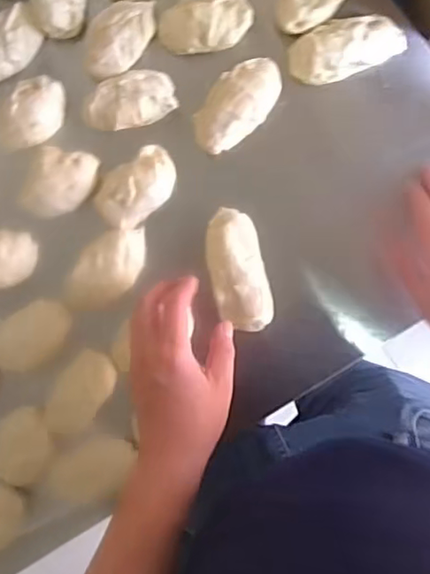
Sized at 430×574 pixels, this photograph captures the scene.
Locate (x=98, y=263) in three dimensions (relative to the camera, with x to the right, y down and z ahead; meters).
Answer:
(-0.127, -0.028, 0.587)

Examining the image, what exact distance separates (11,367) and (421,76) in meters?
0.543

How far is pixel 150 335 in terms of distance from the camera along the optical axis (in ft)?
1.675

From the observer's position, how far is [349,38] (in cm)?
56.2

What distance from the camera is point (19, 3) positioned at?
56.4 centimetres

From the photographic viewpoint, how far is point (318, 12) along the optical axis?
1.866 feet

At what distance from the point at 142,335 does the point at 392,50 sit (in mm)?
385

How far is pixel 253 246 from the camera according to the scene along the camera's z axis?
597 mm

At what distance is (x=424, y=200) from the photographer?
570 millimetres

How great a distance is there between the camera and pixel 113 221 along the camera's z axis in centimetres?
58.6

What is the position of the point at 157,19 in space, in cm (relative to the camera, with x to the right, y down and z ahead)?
(-6.3, -29.6, 58.3)

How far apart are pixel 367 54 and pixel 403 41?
0.151 ft

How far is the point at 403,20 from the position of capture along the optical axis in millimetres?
597

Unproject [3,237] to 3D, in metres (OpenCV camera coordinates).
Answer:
(-0.237, -0.057, 0.590)

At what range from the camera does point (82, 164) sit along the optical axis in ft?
1.909
